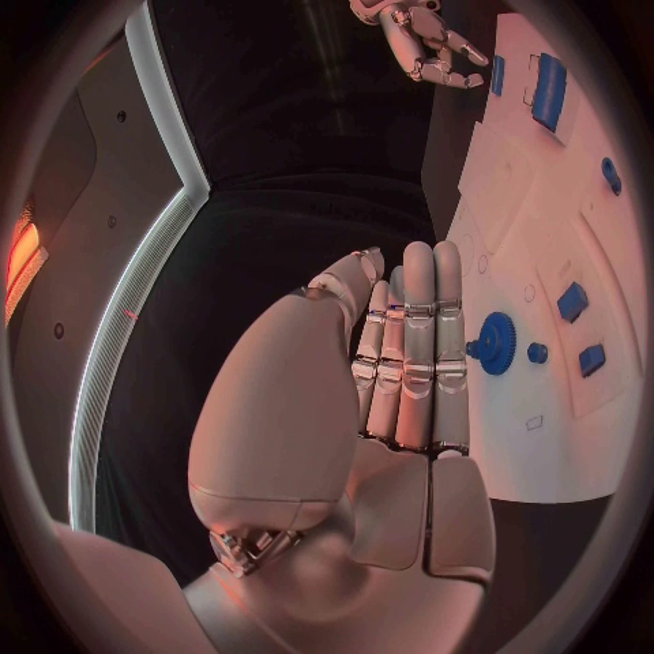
Operator: Given 400 mm, is point (236, 136) nearer the camera than that? Write 1 for yes and 0 for no.
Robot: 0
Operator: i need the depth for the gear located at (495, 342)
Report lengths in millimeters. Reply in plain English.
Robot: 155 mm.
Operator: Which has the larger depth value, point (184, 284) or point (187, 365)? Reply in plain English.
Robot: It's point (184, 284).
Operator: Let me know the depth of point (173, 293). Report lengths in millimeters. Reply in plain English.
Robot: 840 mm or so.
Operator: What distance is there between point (187, 365) and the gear located at (495, 342), in millimeters? Reply in plain English.
Robot: About 970 mm apart.
Operator: Tell me whether point (319, 126) is closer to the camera than point (435, 146). Write 1 for yes and 0 for no.
Robot: 0
Operator: Point (173, 293) and point (236, 136): distance, in millimeters? Reply in plain English.
Robot: I get 852 mm.
Operator: Estimate the true distance between point (435, 146) and point (184, 284). Report lengths in millimeters. Reply in plain English.
Robot: Straight line: 1220 mm.
